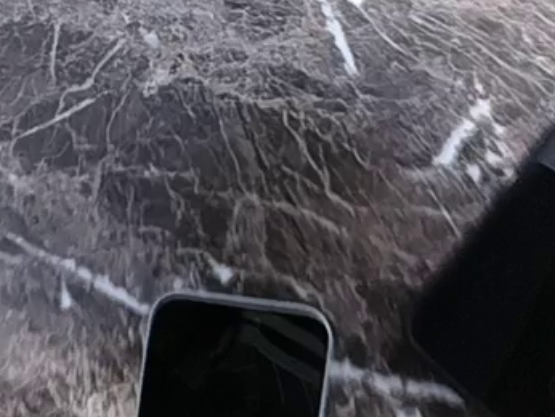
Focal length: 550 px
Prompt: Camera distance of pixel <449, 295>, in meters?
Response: 0.191

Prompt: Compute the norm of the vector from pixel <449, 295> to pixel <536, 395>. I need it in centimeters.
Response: 5.0

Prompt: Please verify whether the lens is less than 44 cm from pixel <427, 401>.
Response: Yes

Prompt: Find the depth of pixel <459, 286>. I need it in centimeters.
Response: 19.2

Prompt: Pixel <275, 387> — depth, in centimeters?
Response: 20.1

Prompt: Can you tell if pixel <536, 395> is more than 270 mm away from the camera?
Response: No

